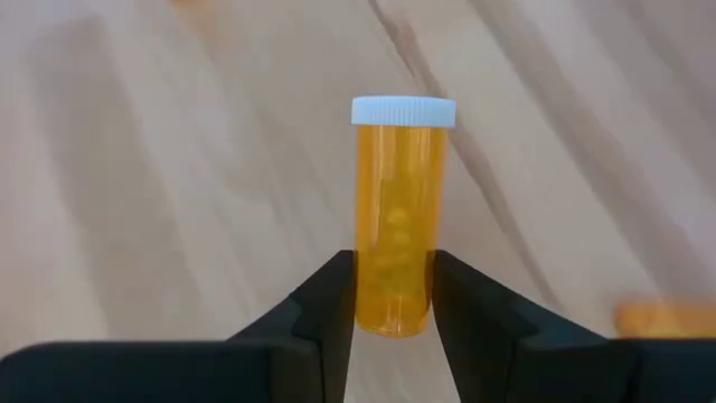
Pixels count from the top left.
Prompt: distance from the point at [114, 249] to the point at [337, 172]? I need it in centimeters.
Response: 11.4cm

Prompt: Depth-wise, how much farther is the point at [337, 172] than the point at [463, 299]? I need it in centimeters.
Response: 9.8cm

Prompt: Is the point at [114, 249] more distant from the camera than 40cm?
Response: no

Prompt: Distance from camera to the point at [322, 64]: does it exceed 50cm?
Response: no

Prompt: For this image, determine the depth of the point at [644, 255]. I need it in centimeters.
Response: 16.0cm

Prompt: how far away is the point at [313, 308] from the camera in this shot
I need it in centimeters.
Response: 7.0cm

